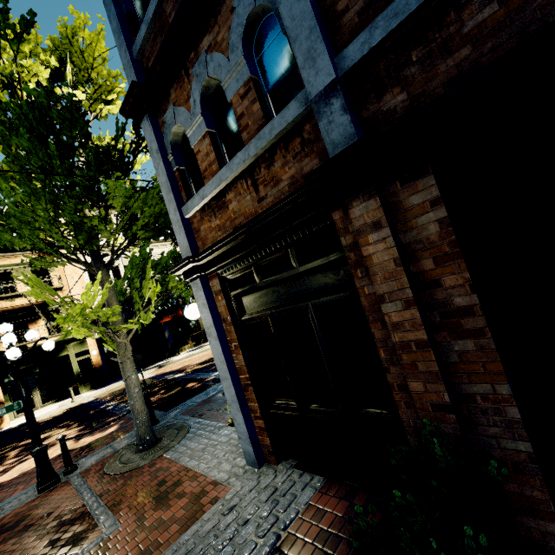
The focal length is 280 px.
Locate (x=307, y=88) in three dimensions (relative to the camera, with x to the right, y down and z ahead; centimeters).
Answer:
(27, -173, 254)

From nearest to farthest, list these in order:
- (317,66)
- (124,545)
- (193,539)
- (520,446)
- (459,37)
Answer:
(459,37) < (520,446) < (317,66) < (193,539) < (124,545)

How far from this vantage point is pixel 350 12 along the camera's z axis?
7.61 ft

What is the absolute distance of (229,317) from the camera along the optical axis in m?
4.29

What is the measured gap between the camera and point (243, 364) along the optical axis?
168 inches

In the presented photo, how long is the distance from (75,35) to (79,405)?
1693 centimetres

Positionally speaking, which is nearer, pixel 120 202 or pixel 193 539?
pixel 193 539

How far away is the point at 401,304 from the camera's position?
2.32 m

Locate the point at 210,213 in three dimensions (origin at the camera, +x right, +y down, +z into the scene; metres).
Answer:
(-1.00, -0.95, 4.12)

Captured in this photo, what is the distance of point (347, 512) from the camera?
3.02 meters

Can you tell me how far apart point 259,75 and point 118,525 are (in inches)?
250

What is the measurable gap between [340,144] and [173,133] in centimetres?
317

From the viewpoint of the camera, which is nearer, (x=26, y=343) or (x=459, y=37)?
(x=459, y=37)

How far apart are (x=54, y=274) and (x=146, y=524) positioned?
2074 cm

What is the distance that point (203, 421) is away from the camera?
6.85 m

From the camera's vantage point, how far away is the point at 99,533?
4.00 metres

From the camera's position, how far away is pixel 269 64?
3158 millimetres

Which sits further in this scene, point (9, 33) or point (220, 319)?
point (9, 33)

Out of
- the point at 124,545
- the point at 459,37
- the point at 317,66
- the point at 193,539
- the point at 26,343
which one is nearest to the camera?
the point at 459,37

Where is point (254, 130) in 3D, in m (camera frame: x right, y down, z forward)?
(-0.27, -1.73, 3.26)

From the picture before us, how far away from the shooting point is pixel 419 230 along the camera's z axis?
89.6 inches

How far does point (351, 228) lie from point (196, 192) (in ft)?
9.62

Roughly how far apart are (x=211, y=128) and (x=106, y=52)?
6.32 metres
